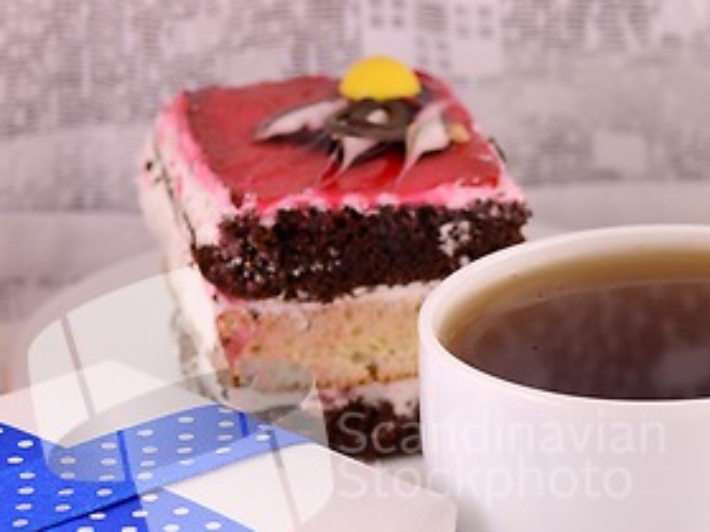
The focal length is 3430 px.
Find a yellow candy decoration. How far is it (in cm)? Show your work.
Position in the image: (380, 80)
Edges: (339, 82), (416, 80)
Size in pixels = √((416 − 339)² + (82 − 80)²) = 77 px
Physical size ≈ 1.7 cm
Distance = focal length × physical size / size in pixels = 3430 × 1.7 / 77 = 75.7 cm
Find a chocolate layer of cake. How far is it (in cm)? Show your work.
Position in the image: (352, 248)
Edges: (199, 266), (522, 225)
Size in pixels = √((522 − 199)² + (266 − 225)²) = 326 px
Physical size ≈ 6.9 cm
Distance = focal length × physical size / size in pixels = 3430 × 6.9 / 326 = 72.6 cm
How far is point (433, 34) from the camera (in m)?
0.83
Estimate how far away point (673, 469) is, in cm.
59.1
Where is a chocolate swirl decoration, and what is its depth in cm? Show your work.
Position in the image: (367, 128)
Edges: (260, 126), (464, 131)
Size in pixels = √((464 − 260)² + (131 − 126)²) = 204 px
Physical size ≈ 4.4 cm
Distance = focal length × physical size / size in pixels = 3430 × 4.4 / 204 = 74.0 cm
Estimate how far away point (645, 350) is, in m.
0.62
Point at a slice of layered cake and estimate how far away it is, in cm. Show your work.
Position in the image: (324, 232)
Edges: (329, 80), (329, 441)
Size in pixels = 441 − 80 = 361 px
Physical size ≈ 7.7 cm
Distance = focal length × physical size / size in pixels = 3430 × 7.7 / 361 = 73.2 cm
